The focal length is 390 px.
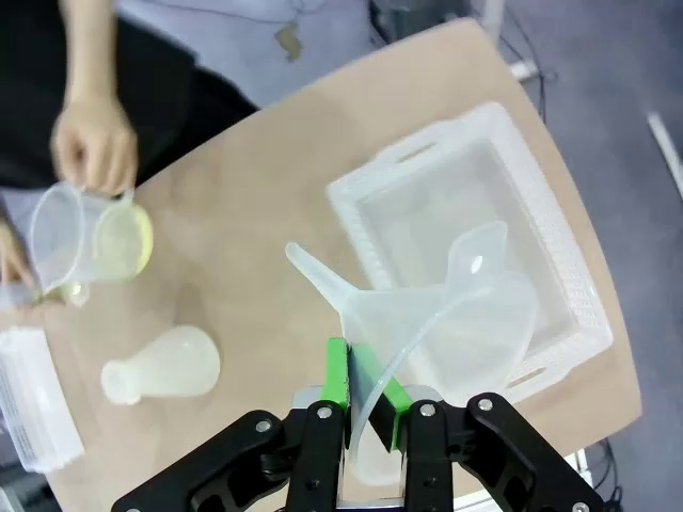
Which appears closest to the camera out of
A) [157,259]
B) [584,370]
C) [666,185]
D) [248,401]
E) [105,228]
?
[105,228]

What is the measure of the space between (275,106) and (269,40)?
1.250 metres

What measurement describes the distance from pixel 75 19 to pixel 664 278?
174.6 cm

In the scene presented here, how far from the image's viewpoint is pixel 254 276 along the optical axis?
506 millimetres

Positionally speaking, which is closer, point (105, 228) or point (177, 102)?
point (105, 228)

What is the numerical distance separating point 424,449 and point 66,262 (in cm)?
36.3

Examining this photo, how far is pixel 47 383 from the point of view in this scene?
1.877ft

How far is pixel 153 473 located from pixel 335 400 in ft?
2.081

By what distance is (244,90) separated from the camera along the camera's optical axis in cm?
149.8

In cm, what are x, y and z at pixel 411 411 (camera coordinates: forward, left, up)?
(10.1, -1.8, -4.1)

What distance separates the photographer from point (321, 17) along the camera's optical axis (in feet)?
4.694

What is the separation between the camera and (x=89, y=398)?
0.579 m

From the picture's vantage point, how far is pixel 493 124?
15.49 inches

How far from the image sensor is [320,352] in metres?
0.482

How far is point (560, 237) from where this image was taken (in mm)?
366

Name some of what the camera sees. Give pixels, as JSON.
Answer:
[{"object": "funnel", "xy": [459, 309]}]

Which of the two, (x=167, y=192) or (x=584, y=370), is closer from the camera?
(x=584, y=370)

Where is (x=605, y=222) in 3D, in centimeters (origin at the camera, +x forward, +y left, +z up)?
(116.8, -93.7, 14.4)
